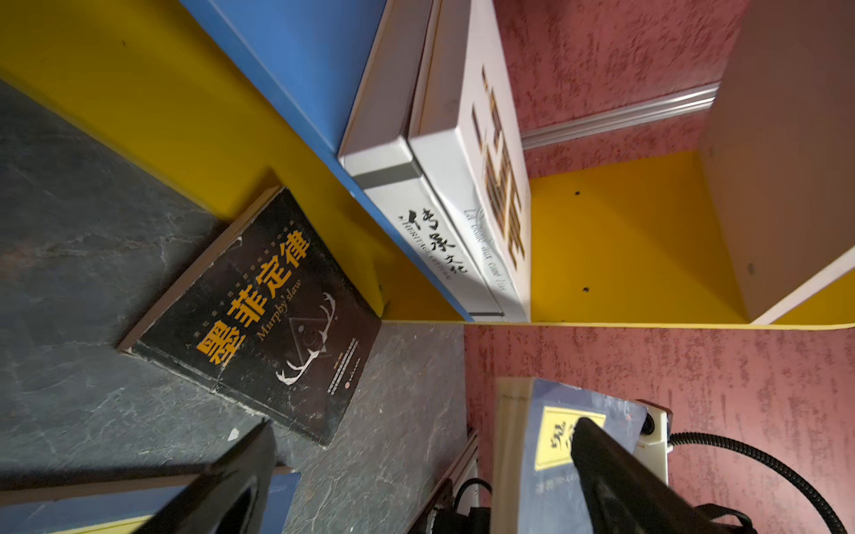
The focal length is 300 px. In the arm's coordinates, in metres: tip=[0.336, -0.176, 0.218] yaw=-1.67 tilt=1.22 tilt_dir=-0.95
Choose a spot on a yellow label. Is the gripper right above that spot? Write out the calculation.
Yellow label: at (559, 418)
Going straight down, the gripper lands at: (112, 389)
Offset right in the picture ≈ 0.104 m
Offset up in the picture ≈ -0.014 m
Picture right, in the arm's axes = (cos(yaw), sin(yaw)) = (cos(-1.67), sin(-1.67)) = (-0.099, -0.995)
Picture up, in the arm's axes = (-sin(yaw), cos(yaw)) = (0.995, -0.099)
Move = offset right × picture right + offset up × picture up = 0.104 × (-0.099, -0.995) + (-0.014) × (0.995, -0.099) = (-0.024, -0.102) m
Target = tip + move = (0.336, -0.176) + (-0.024, -0.102) = (0.312, -0.278) m
Distance to move = √((-0.024)² + (-0.102)²) = 0.105 m
Lined up (within 0.02 m)? 0.105 ≥ 0.02, so no
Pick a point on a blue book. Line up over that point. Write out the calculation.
Blue book: at (539, 499)
Going straight down, the gripper lands at: (112, 389)
Offset right in the picture ≈ 0.088 m
Offset up in the picture ≈ -0.048 m
Picture right, in the arm's axes = (cos(yaw), sin(yaw)) = (cos(-1.67), sin(-1.67)) = (-0.099, -0.995)
Picture up, in the arm's axes = (-sin(yaw), cos(yaw)) = (0.995, -0.099)
Move = offset right × picture right + offset up × picture up = 0.088 × (-0.099, -0.995) + (-0.048) × (0.995, -0.099) = (-0.056, -0.083) m
Target = tip + move = (0.336, -0.176) + (-0.056, -0.083) = (0.280, -0.259) m
Distance to move = √((-0.056)² + (-0.083)²) = 0.100 m
Lined up before moving (within 0.02 m)? 0.100 ≥ 0.02, so no
